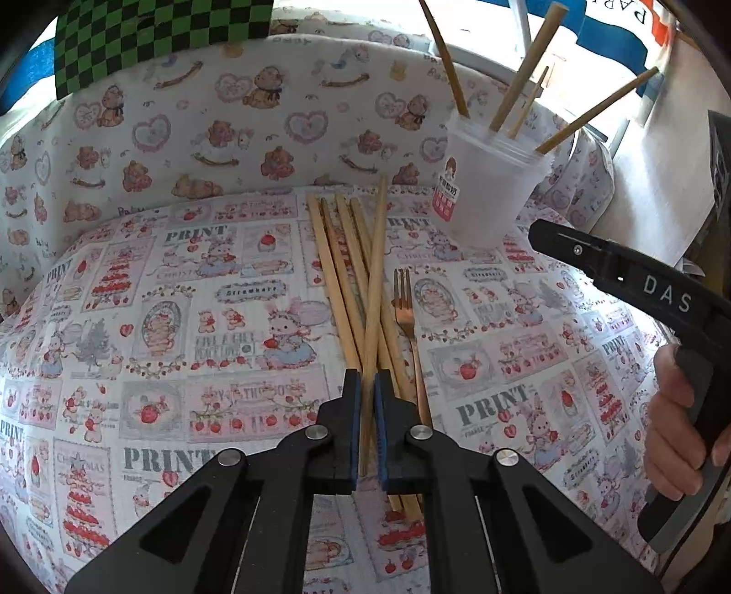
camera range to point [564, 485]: 4.2 in
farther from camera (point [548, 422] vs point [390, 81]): point [390, 81]
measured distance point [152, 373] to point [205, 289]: 2.5 in
